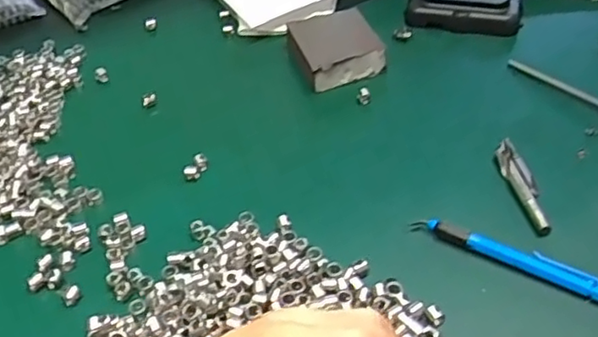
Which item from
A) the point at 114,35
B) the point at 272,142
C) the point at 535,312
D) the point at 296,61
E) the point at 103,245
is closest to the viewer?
the point at 535,312

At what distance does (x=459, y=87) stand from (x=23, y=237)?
374 millimetres

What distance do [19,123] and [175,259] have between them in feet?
0.687

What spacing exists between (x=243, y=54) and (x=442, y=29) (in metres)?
0.193

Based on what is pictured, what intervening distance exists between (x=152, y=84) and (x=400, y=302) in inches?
12.51

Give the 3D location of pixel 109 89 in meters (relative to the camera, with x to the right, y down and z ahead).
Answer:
(-0.172, -0.072, 0.581)

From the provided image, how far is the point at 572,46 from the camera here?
0.597 metres

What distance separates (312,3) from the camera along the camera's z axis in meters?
0.607

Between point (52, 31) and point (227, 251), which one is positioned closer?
point (227, 251)

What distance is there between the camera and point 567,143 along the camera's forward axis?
1.624 feet

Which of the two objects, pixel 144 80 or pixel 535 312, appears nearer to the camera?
pixel 535 312

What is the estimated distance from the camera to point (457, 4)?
602mm

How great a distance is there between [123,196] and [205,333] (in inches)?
5.88

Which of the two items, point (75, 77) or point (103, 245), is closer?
point (103, 245)

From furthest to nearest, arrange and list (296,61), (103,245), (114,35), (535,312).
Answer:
(114,35) → (296,61) → (103,245) → (535,312)

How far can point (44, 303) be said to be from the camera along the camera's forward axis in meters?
0.419

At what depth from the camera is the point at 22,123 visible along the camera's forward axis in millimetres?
532

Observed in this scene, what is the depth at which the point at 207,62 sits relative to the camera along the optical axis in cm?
59.8

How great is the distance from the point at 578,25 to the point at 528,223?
0.281 metres

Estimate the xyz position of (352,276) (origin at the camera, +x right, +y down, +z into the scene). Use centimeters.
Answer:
(3.3, 6.7, 40.0)

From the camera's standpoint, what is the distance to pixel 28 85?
0.576m

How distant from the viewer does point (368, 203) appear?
462mm

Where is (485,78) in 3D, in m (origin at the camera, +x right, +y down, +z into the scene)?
(0.167, -0.080, 0.564)
